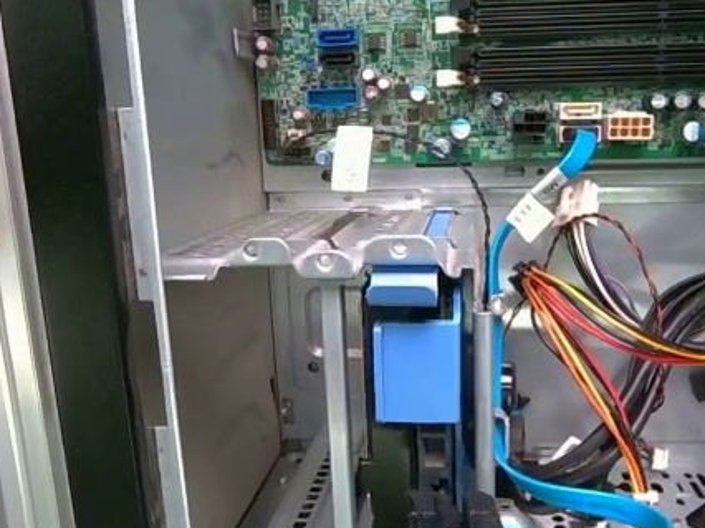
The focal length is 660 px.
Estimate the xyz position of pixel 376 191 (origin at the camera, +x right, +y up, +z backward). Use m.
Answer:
(0.012, 0.034, -0.307)

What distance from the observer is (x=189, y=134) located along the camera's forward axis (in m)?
0.240

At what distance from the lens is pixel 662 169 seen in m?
0.280

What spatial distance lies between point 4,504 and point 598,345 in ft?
1.125

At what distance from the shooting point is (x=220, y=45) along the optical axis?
264 millimetres

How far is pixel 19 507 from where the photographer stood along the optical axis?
1.276ft

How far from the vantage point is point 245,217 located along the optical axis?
0.294 metres

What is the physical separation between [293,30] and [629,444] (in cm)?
22.0

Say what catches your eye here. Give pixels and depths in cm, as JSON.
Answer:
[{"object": "disk", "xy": [416, 360], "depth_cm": 16.1}]

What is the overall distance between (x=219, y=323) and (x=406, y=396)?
118 mm

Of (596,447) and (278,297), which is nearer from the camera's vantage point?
(596,447)

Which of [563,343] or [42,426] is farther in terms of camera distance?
[42,426]

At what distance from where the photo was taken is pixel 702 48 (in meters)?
0.256

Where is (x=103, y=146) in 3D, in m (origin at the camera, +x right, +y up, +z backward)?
(-0.054, 0.026, -0.149)

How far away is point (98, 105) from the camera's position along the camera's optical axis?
14.7 centimetres

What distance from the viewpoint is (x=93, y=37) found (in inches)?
5.75

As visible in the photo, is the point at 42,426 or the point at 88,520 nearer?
the point at 88,520

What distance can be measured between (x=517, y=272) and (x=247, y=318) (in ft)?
0.392
